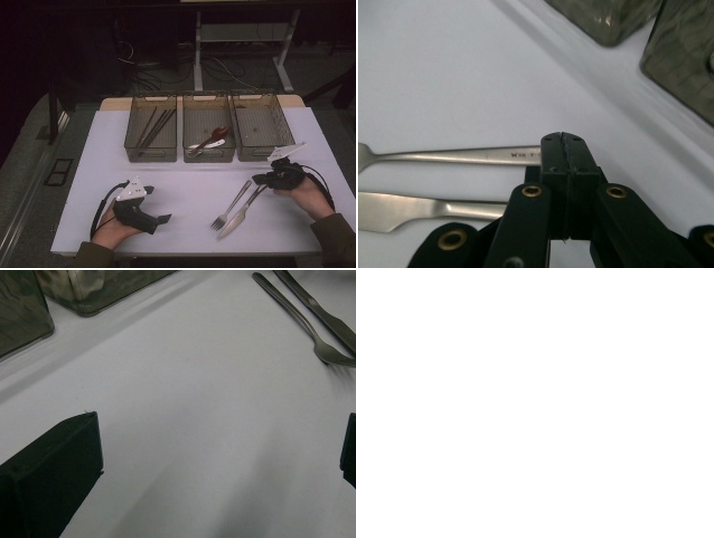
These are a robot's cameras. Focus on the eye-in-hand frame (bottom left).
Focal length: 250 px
Q1. For this image, determine the depth of the fork near x=299, y=319.
A1. 226 millimetres

Q2. Please tell me the depth of pixel x=52, y=414 as seen from the camera.
A2. 151 millimetres

Q3. What's the depth to pixel x=352, y=311?
A3. 254 millimetres

